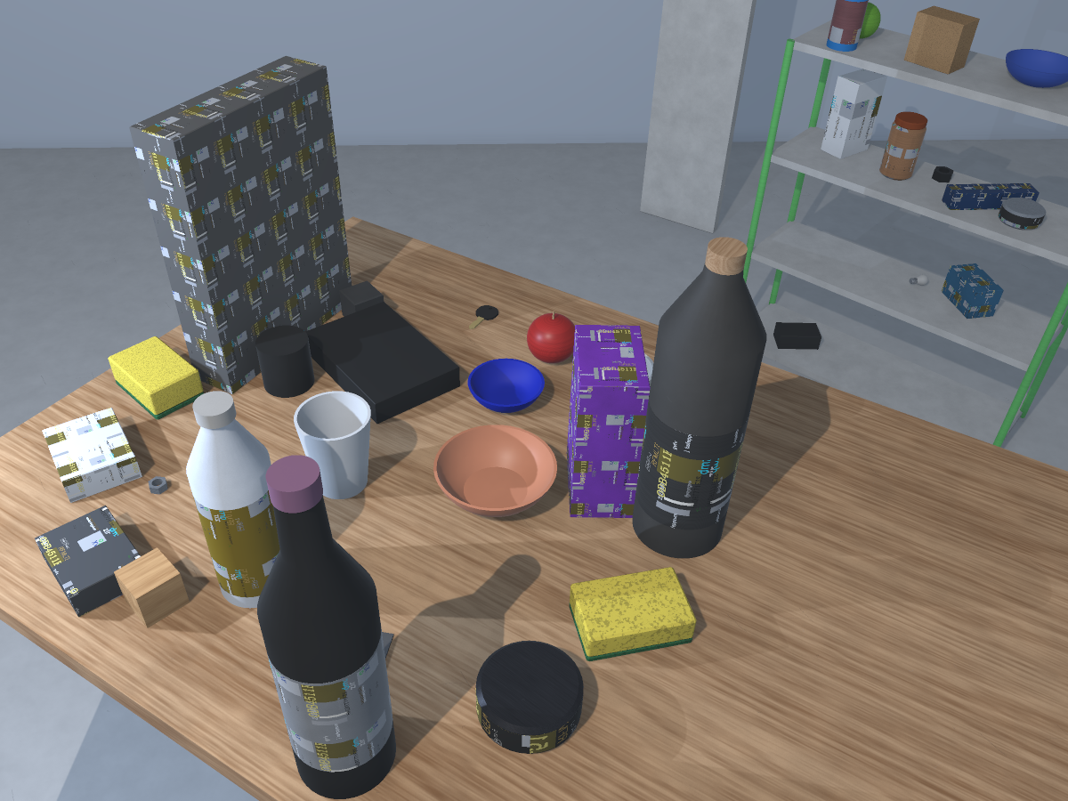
Prompt: Which lies at the greater depth: the bottle at (x=232, y=499) or the key at (x=484, y=314)?
Response: key

Prompt: Give the depth of the cylinder at (x=285, y=360) relative to the camera. Give it in inches. No need to be exact. Just the number.
Response: 40

Prompt: Given 20 in, is the box at (x=606, y=420) nearer the camera than that? Return a boolean.
Response: False

